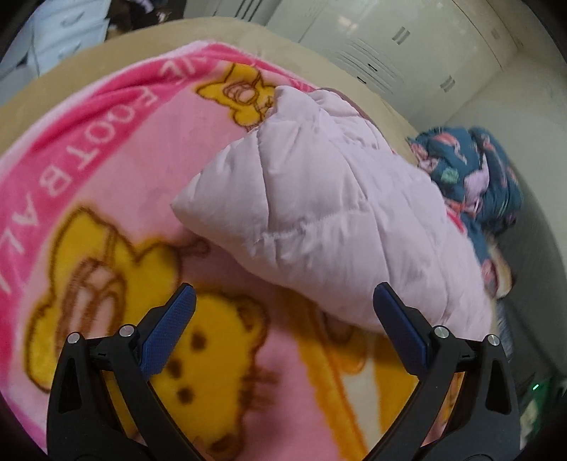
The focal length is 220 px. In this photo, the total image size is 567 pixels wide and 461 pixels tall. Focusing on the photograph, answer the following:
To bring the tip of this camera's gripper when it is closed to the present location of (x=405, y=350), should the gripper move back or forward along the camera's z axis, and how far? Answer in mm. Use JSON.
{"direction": "back", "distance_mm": 61}

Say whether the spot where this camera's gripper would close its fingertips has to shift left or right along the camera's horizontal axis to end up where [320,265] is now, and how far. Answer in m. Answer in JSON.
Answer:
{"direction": "right", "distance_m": 0.024}

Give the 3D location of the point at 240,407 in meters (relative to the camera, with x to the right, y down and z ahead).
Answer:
(-0.033, 0.143, 0.126)

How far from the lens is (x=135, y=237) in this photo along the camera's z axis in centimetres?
14.9

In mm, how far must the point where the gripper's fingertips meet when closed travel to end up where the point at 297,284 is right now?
18

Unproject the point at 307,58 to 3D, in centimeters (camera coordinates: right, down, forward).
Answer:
(11.6, -81.7, 83.5)

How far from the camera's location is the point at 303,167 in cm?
13.3

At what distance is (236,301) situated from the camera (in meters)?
0.172

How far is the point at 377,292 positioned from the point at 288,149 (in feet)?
0.327

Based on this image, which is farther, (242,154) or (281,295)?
(281,295)

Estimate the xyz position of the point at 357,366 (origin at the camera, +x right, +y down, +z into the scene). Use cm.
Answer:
(8.2, 15.5, 19.6)

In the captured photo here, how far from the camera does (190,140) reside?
0.741 ft

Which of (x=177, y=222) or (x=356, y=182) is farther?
(x=177, y=222)

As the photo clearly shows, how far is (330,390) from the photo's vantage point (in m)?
0.167

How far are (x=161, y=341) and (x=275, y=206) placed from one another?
9.4 centimetres

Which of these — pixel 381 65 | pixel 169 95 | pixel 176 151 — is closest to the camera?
pixel 176 151

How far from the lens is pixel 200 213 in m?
0.127

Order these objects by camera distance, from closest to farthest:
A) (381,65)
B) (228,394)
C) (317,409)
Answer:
(228,394) → (317,409) → (381,65)

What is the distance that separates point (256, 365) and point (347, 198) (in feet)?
0.484

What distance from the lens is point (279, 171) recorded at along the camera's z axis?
0.128 meters

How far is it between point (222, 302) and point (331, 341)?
0.117 m

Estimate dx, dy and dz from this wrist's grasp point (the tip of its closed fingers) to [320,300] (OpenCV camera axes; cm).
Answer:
(2.8, 2.0, 2.4)

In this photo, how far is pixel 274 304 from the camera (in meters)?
0.189

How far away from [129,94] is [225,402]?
360 millimetres

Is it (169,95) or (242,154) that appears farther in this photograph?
(169,95)

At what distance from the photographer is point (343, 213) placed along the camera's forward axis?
13.9 cm

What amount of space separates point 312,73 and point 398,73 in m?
1.905
